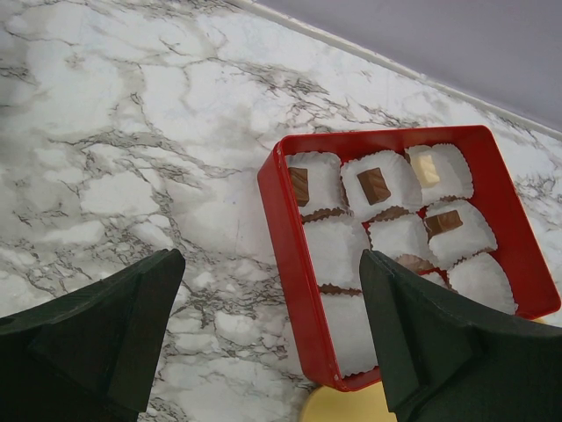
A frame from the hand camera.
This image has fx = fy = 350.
How far away does point 436,397 sit from the point where this was shot? In mm, please. Tell me briefly.
Answer: Close to 79 mm.
Compute the depth of point 385,214 in camera coordinates. In mm, please. Tell me briefly.
Answer: Approximately 337 mm.
Report the depth value at point 42,82. In mm, please. Answer in a sentence.
Answer: I'd estimate 291 mm.
In terms of distance from the camera, does point 418,380 exceed point 238,286? Yes or no?
Answer: No
